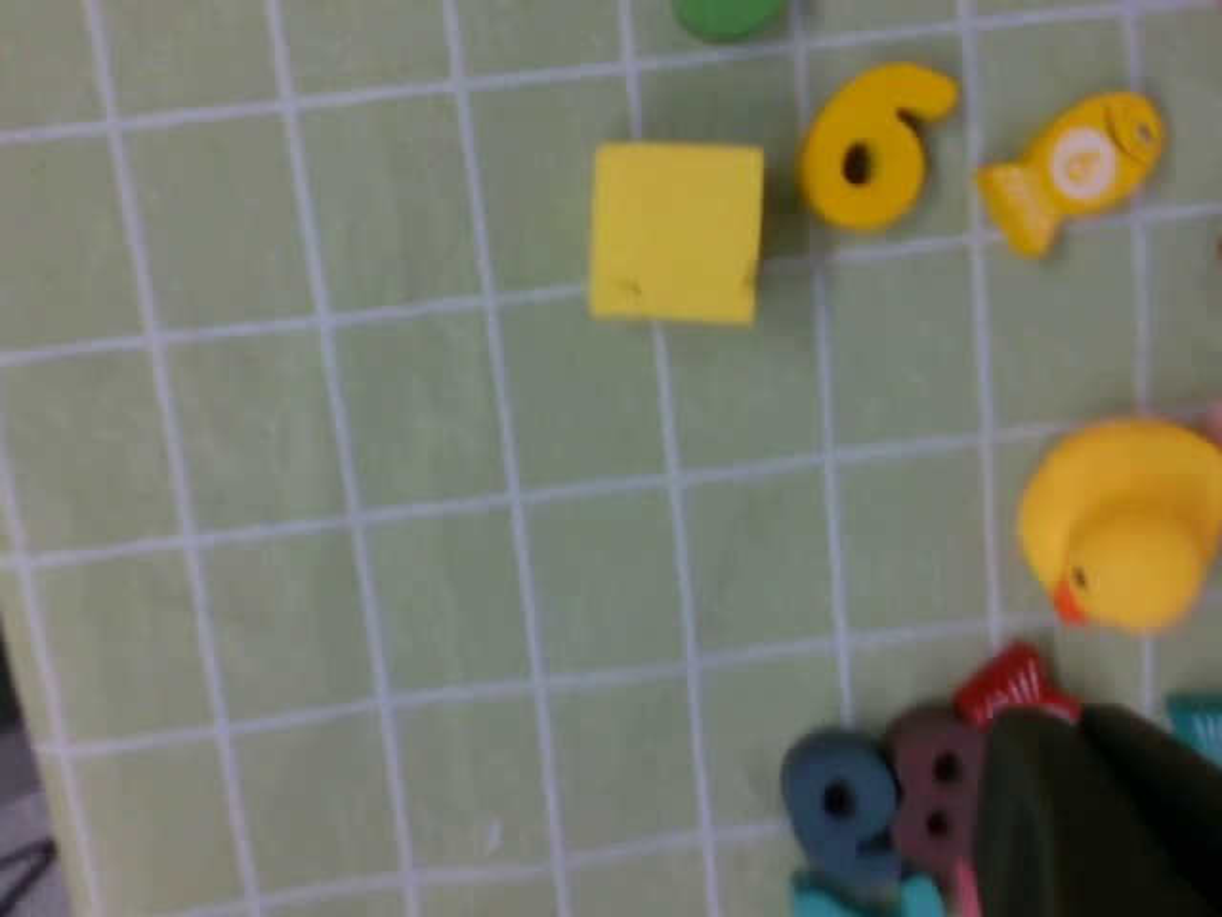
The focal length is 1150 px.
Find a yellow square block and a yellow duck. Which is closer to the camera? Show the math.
Yellow square block: pixel (674, 230), depth ~ 25.3 cm
Yellow duck: pixel (1127, 526), depth ~ 28.0 cm
Comparison: 25.3 < 28.0
Closer to the camera: yellow square block
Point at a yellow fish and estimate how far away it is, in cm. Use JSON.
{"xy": [1074, 169], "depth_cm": 27.3}
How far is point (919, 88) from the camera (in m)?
0.27
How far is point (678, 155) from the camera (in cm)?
25.5
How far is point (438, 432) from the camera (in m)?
0.28
